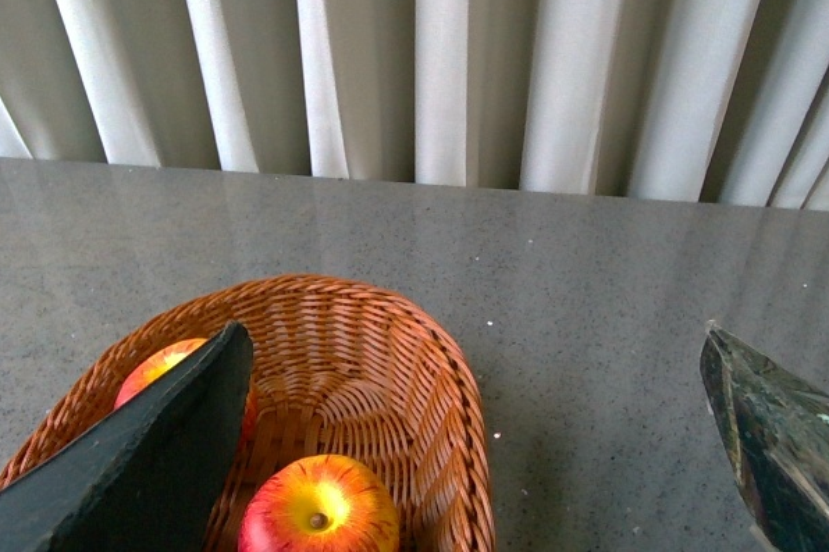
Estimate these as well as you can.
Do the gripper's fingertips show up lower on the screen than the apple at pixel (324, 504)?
No.
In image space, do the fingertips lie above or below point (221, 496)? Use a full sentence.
In the camera image, the fingertips are above point (221, 496).
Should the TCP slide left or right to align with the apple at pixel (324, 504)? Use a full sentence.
To line up with the apple at pixel (324, 504), the gripper must shift left.
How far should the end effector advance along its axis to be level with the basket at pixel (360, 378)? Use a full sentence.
Measured along the approach axis, the fingertips are short of the basket at pixel (360, 378) by 21.0 centimetres.
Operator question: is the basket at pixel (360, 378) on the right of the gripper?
no
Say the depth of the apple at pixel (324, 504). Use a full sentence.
The distance between the lens and the apple at pixel (324, 504) is 24.9 centimetres.
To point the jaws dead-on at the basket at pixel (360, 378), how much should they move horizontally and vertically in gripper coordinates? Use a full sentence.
The alignment correction needed for the basket at pixel (360, 378) in the gripper's frame is 5.1 centimetres to the left and 22.1 centimetres down.
